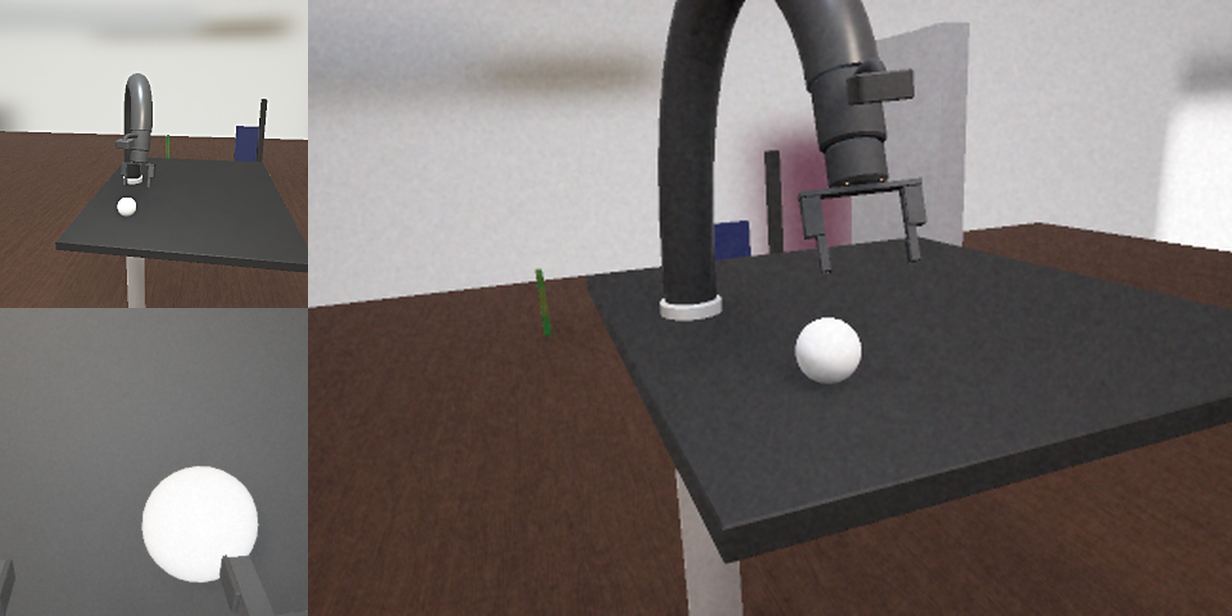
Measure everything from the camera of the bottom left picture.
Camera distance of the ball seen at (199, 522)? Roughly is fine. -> Approx. 21 centimetres.
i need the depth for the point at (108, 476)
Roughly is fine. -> Approx. 27 centimetres.
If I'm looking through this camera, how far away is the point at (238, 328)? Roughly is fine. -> Approx. 26 centimetres.
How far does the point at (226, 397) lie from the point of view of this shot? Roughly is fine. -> Approx. 27 centimetres.
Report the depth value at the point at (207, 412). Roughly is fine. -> Approx. 27 centimetres.
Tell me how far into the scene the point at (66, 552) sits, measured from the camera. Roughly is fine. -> Approx. 27 centimetres.
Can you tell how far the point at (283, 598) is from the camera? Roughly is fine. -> Approx. 29 centimetres.
